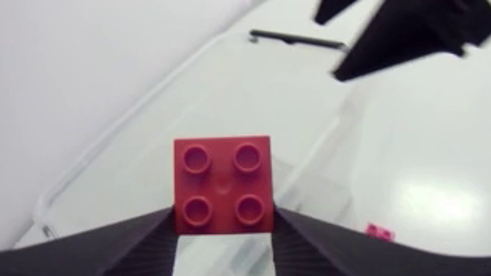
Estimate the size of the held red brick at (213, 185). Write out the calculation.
Real span ≈ 2.9 cm
Edges: (173, 187), (271, 184)
Apparent span = √((271 − 173)² + (187 − 184)²) = 98 px
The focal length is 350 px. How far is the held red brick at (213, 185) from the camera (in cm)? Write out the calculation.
Depth = focal length × real span ÷ apparent span = 350 × 2.9 ÷ 98 = 10.4 cm
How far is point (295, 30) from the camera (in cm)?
69.6
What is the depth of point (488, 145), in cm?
35.4
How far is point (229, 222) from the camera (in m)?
0.099
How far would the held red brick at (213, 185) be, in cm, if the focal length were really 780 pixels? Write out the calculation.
Depth = focal length × real span ÷ apparent span = 780 × 2.9 ÷ 98 = 23.1 cm
